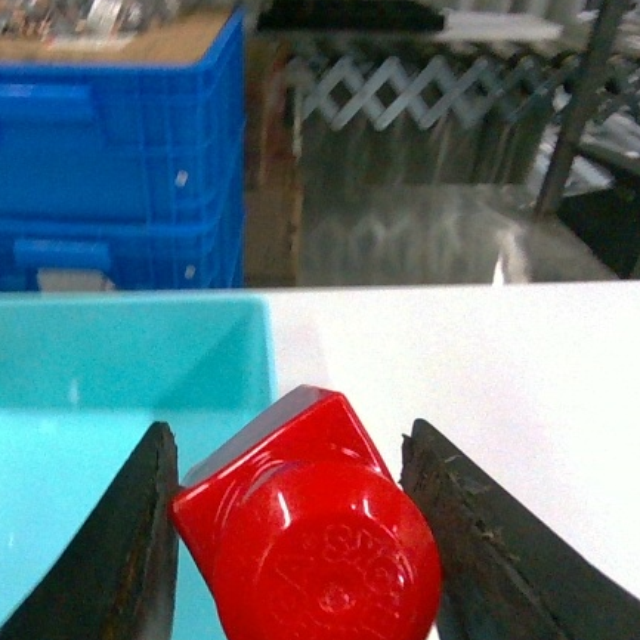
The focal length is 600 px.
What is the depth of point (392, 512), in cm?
7.1
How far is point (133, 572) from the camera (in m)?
0.07
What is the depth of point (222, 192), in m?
0.70
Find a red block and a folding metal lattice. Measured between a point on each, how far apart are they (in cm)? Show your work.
Red block: pixel (306, 522), depth: about 6.9 cm
Folding metal lattice: pixel (404, 95), depth: about 141.9 cm
Gap in the image plane: about 69.5 cm
Depth gap = 141.9 - 6.9 = 135.0 cm
Straight-line distance = sqrt(gap in the image plane^2 + depth gap^2) = sqrt(69.5^2 + 135.0^2) = 151.8 cm
